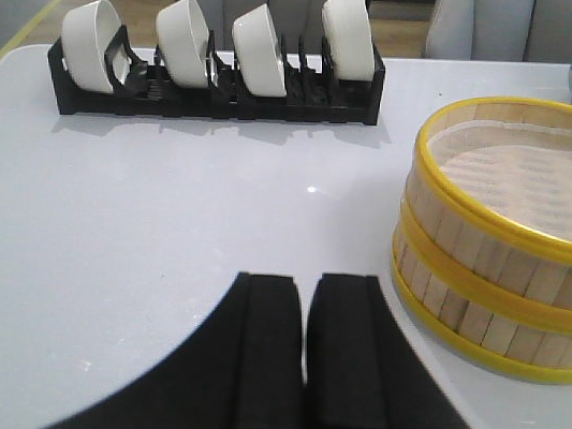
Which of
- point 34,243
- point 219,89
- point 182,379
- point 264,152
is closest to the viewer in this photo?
point 182,379

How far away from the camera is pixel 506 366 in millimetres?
391

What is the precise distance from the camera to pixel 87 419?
0.067 meters

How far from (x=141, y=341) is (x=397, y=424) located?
1.188 ft

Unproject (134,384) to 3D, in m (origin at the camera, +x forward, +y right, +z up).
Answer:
(0.075, -0.021, -0.023)

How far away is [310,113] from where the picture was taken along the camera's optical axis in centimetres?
67.5

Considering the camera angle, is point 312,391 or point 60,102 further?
point 60,102

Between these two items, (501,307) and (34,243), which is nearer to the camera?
(501,307)

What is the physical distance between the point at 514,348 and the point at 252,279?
1.089 feet

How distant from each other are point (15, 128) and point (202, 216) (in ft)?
0.912

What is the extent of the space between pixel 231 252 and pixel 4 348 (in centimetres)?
18.7

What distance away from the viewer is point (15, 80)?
72.7 cm

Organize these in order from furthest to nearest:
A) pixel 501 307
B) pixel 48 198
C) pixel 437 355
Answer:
1. pixel 48 198
2. pixel 437 355
3. pixel 501 307

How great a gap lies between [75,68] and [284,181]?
28.8cm

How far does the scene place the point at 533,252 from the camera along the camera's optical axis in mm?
327

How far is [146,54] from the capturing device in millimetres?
813

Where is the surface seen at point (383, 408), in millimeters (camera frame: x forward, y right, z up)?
(74, 14, -27)

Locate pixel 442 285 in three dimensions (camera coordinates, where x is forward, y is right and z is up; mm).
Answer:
(394, 118, -53)

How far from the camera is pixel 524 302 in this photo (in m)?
0.352

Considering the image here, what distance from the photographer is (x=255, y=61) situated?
631mm

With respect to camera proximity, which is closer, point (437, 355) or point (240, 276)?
point (240, 276)

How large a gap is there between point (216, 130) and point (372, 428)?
1.997ft

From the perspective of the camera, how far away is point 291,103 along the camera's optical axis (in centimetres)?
67.4
